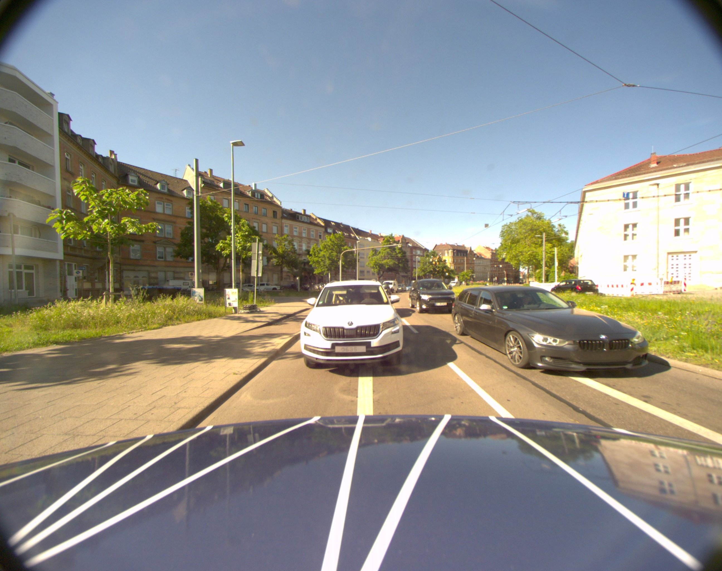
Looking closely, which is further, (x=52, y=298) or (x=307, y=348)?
(x=52, y=298)

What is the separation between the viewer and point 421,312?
12.2 meters

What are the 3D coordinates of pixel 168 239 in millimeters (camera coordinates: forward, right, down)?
(39834, -30538, -7676)

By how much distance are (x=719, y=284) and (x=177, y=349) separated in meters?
43.5

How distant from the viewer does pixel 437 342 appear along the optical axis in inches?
275

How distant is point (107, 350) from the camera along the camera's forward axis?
6049mm

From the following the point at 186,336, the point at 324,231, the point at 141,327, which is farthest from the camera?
the point at 324,231

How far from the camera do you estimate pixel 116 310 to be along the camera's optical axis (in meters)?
9.09

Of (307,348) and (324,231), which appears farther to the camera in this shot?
(324,231)

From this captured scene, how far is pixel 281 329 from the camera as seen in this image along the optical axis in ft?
32.0

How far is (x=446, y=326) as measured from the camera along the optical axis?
939 cm

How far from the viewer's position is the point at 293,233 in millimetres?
58838

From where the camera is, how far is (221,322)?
34.3 feet

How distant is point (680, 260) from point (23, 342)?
153 feet

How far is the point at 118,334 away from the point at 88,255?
31.4m

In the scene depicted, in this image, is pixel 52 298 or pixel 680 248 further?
pixel 680 248

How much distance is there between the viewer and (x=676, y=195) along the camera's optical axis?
87.0 ft

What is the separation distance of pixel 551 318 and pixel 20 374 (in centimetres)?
959

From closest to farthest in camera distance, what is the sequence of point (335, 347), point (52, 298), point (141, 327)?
point (335, 347)
point (141, 327)
point (52, 298)

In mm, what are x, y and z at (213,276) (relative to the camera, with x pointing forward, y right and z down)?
(45393, -26690, -2068)

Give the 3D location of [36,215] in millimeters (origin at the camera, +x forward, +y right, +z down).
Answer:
(21304, -27418, -6123)

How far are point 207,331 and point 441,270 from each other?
7753 cm

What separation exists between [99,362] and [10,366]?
135 centimetres
